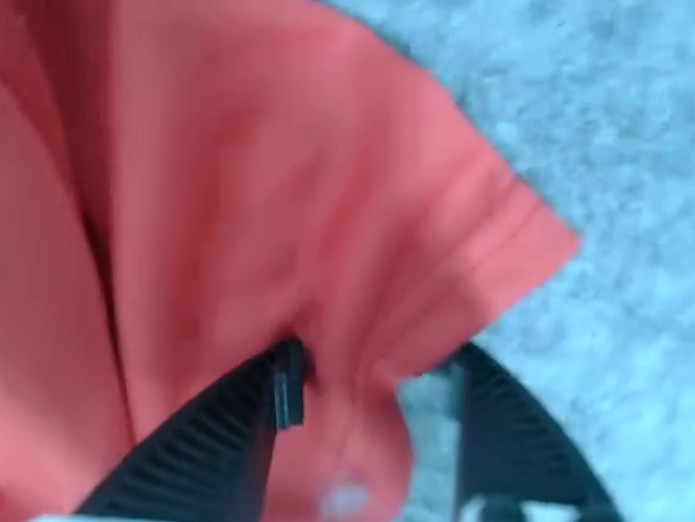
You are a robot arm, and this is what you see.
* **distance from the red shirt @ (190, 190) to point (642, 284):** 9.7 cm
* **distance from point (529, 78) to point (326, 286):** 5.7 cm
* **distance from point (241, 447) to point (438, 160):** 6.4 cm
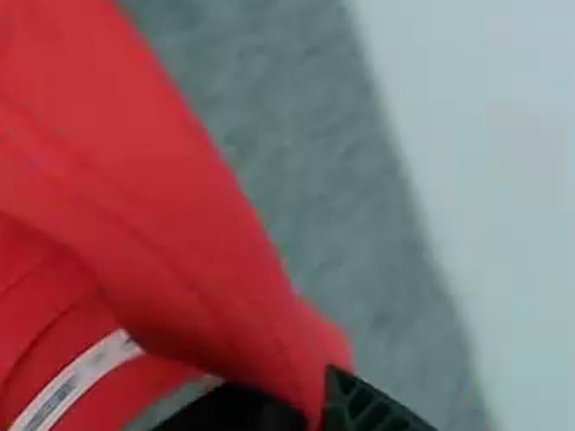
* **distance from point (355, 326) to point (491, 428):** 12.7 cm
* **distance from point (288, 59) to point (459, 383):** 19.6 cm
* **distance from point (525, 135) to point (354, 307):** 11.6 cm
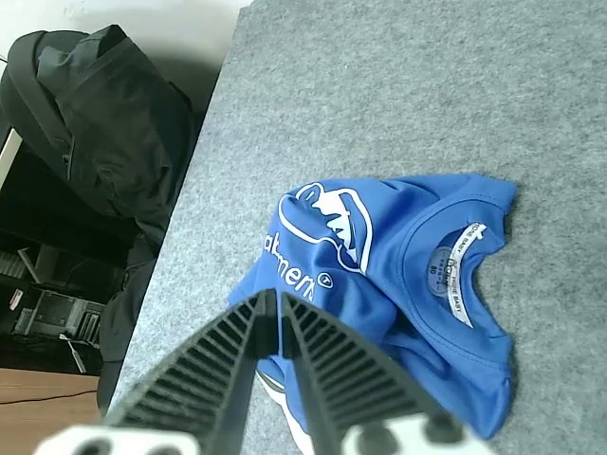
* **distance from the wooden floor @ (39, 431) to the black bag @ (95, 122):** 103.8 cm
* **distance from point (567, 402) to point (42, 274):** 196.4 cm
* **distance from point (109, 229) to point (46, 372):** 54.4 cm
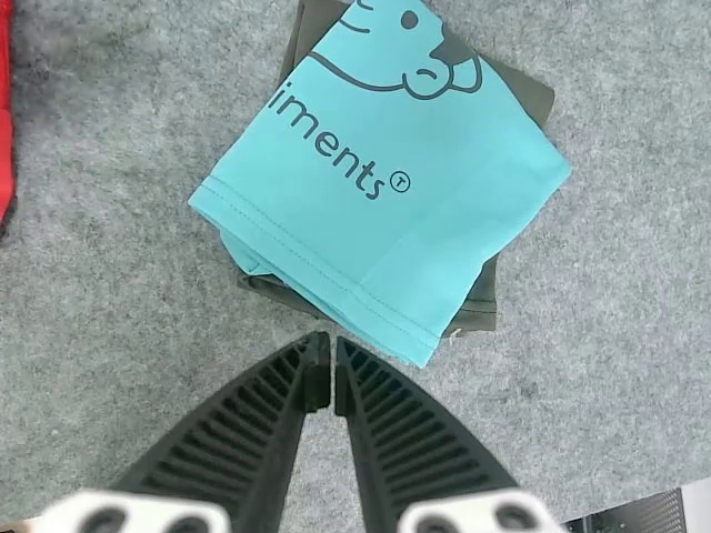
* **distance from point (93, 386) to the folded teal shirt @ (390, 189):** 18.9 cm
* **distance from the folded dark shirt @ (488, 305) to point (249, 168):** 15.9 cm
* **distance from point (609, 90) to point (549, 315):** 15.9 cm
